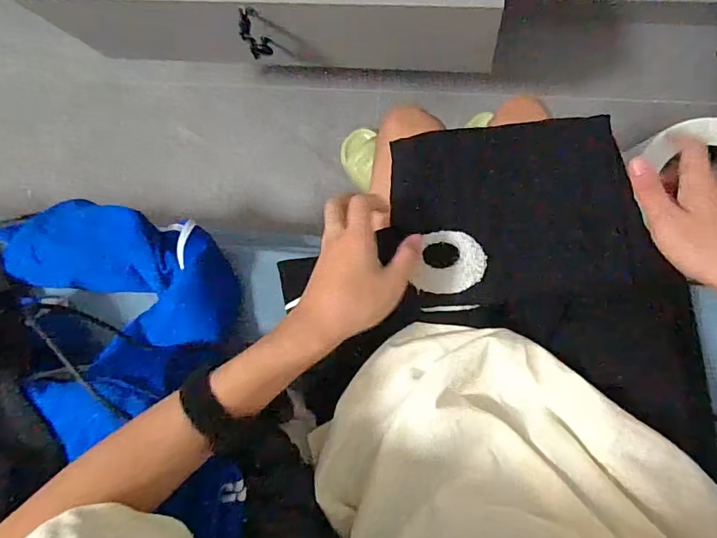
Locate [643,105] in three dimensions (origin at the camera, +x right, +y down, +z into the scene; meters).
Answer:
(0.636, -0.362, 0.992)

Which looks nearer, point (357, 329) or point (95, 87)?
point (357, 329)

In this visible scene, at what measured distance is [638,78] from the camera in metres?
0.975

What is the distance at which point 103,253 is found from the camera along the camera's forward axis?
25.07 inches

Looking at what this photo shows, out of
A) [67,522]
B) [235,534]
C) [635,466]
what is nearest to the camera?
[67,522]

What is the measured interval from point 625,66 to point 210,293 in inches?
38.78

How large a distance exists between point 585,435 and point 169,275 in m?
0.464

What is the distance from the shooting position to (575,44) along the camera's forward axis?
0.997 m

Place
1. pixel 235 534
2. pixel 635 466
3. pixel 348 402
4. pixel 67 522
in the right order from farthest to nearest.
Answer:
pixel 348 402
pixel 235 534
pixel 635 466
pixel 67 522

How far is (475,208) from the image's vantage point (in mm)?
511

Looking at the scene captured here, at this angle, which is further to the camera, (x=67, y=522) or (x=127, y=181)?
(x=127, y=181)

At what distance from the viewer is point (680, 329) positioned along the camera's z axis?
0.475m

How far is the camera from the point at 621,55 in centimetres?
97.4

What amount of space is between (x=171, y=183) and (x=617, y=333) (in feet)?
3.789

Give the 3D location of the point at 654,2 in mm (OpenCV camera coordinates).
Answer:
(605, -543, 889)

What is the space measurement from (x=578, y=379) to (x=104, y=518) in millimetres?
353

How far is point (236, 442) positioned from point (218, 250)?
23.6 centimetres

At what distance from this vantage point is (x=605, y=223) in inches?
19.29

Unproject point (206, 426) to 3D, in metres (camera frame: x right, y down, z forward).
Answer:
(-0.125, 0.130, 0.424)

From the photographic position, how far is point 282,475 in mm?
469

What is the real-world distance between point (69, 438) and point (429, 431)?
311 mm

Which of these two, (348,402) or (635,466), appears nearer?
(635,466)

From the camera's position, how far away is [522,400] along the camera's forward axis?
41.9cm
